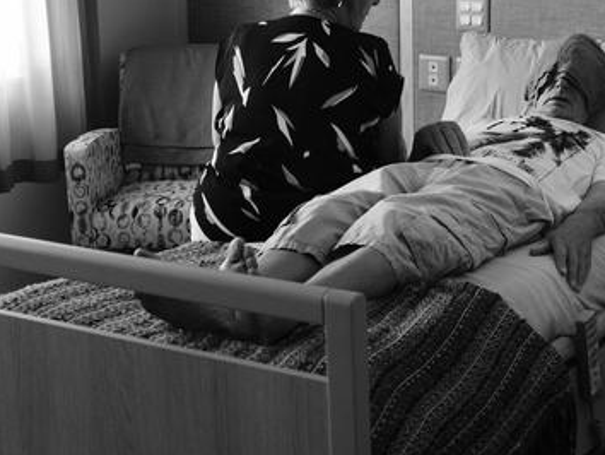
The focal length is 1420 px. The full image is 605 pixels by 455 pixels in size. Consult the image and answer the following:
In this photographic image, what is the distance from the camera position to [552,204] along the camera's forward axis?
306cm

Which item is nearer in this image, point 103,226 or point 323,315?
point 323,315

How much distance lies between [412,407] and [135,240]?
1860mm

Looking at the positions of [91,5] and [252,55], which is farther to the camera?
[91,5]

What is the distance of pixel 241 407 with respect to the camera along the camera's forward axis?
2172 millimetres

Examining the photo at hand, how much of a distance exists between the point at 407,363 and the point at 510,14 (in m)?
1.87

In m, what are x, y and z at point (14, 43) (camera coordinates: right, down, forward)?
(-0.84, -0.54, 4.13)

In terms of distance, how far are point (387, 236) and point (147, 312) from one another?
46cm

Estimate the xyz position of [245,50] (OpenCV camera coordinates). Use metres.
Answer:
(-0.12, -0.36, 2.93)

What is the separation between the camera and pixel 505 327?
2576 millimetres

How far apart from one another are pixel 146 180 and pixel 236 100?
1.39m

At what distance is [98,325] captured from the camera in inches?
96.9

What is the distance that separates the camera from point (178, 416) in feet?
7.38

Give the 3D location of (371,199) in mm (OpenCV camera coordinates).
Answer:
(134, -55, 2763)

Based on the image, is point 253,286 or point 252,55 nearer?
point 253,286

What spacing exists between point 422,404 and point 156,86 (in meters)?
2.19

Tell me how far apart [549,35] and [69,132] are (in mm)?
1464

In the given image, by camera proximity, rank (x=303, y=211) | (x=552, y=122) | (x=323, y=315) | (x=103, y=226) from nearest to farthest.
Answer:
(x=323, y=315), (x=303, y=211), (x=552, y=122), (x=103, y=226)

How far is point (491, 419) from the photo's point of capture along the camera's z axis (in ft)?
7.96

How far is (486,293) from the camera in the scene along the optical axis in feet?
8.53

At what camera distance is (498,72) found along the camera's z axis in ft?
12.2

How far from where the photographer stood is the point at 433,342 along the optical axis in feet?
7.94

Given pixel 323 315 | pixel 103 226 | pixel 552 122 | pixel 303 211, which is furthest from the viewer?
pixel 103 226
